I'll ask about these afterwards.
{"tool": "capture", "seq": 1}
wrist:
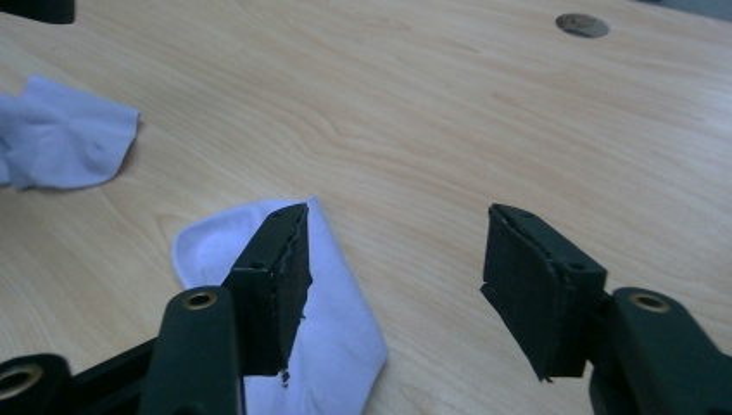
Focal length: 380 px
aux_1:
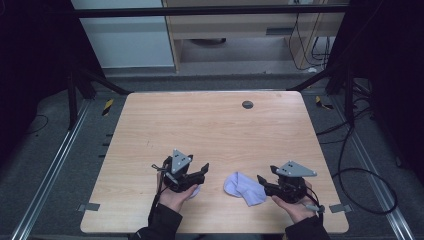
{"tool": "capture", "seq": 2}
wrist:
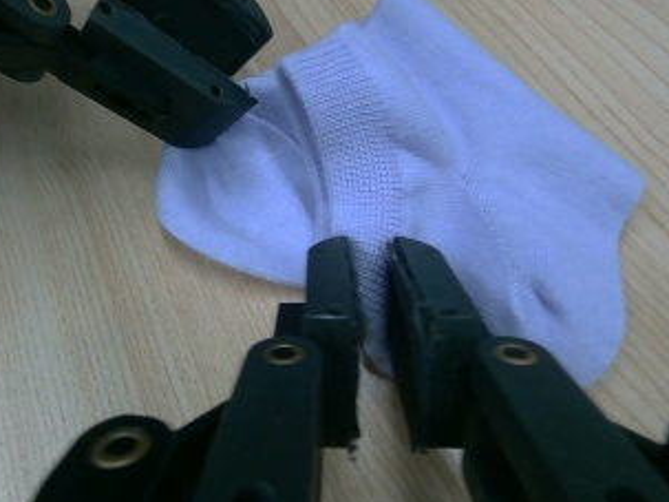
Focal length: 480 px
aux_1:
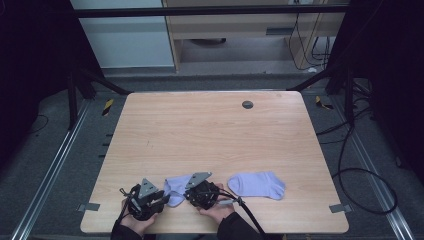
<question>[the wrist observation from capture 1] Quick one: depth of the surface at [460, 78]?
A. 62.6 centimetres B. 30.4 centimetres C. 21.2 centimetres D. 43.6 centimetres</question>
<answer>B. 30.4 centimetres</answer>
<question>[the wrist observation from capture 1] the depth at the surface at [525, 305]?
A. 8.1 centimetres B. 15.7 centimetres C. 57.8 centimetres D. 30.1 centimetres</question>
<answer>A. 8.1 centimetres</answer>
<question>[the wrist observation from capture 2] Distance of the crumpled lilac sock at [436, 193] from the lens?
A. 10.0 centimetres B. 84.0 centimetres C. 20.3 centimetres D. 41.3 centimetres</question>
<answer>A. 10.0 centimetres</answer>
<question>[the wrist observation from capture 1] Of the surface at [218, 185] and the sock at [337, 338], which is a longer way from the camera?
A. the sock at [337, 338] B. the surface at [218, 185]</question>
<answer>B. the surface at [218, 185]</answer>
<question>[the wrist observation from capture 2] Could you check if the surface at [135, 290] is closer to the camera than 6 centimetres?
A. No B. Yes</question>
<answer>A. No</answer>
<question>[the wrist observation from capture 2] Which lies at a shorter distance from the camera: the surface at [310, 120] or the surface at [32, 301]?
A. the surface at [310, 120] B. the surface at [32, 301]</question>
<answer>A. the surface at [310, 120]</answer>
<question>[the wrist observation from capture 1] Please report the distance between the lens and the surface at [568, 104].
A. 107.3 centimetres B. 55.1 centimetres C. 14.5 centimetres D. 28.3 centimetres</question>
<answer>D. 28.3 centimetres</answer>
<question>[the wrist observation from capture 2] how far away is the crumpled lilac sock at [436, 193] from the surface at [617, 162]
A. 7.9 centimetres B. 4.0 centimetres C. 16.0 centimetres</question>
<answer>B. 4.0 centimetres</answer>
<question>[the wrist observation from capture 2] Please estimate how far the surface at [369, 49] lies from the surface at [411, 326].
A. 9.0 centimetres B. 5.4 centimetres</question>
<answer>B. 5.4 centimetres</answer>
